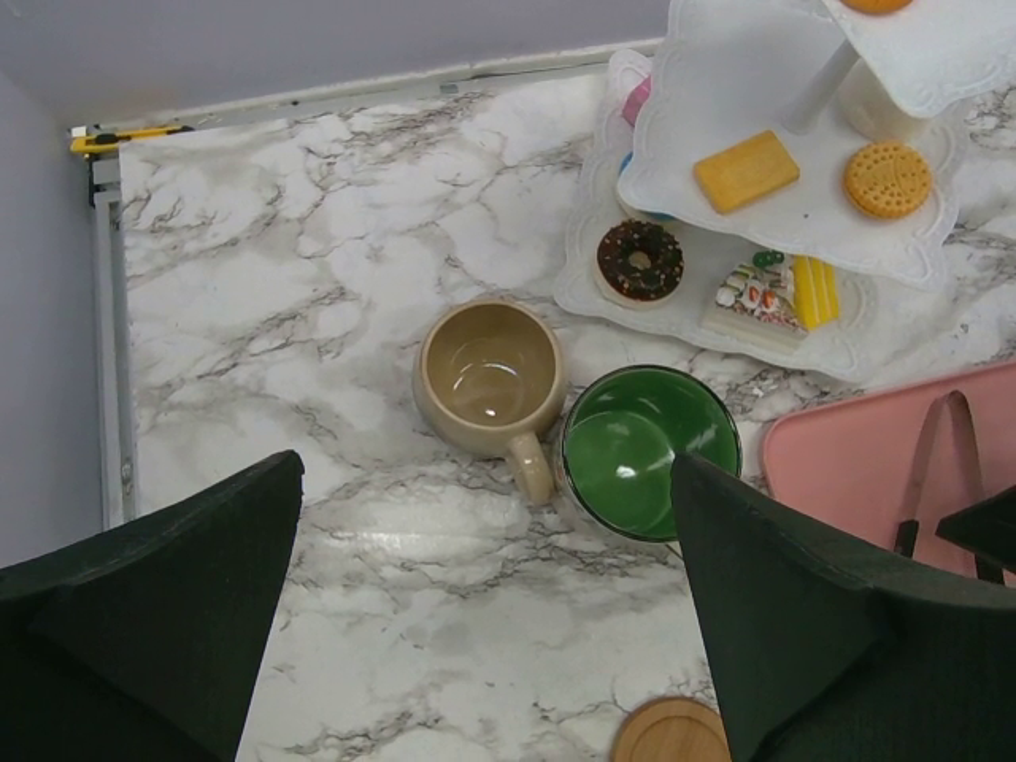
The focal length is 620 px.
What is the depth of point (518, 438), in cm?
37.8
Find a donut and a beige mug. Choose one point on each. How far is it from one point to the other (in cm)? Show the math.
Donut: pixel (640, 261), depth ≈ 47.2 cm
Beige mug: pixel (488, 377), depth ≈ 45.1 cm
Offset across the image ≈ 14.5 cm
Depth offset = 47.2 - 45.1 = 2.1 cm
Distance = √(offset across the image² + depth offset²) = √(14.5² + 2.1²) = 14.7 cm
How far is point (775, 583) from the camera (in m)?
0.09
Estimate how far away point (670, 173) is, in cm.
36.8
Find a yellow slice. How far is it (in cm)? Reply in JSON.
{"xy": [816, 300], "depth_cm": 47.4}
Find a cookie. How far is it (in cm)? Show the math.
Pixel: (886, 178)
Edge pixels: (845, 180), (932, 180)
Apparent size = 932 - 845 = 87 px
Actual size ≈ 5.0 cm
Distance = focal length · actual size / apparent size = 620 · 5.0 / 87 = 35.6 cm
